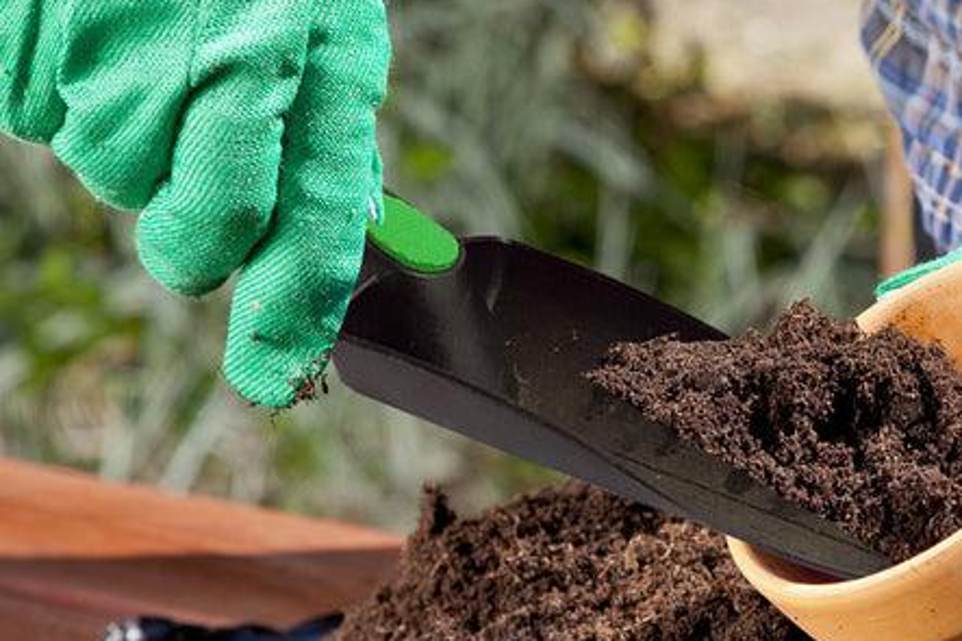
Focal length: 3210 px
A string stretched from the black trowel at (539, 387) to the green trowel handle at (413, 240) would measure 0.060 meters.
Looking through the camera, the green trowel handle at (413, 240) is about 0.970 meters away.
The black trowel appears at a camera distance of 0.957 meters.
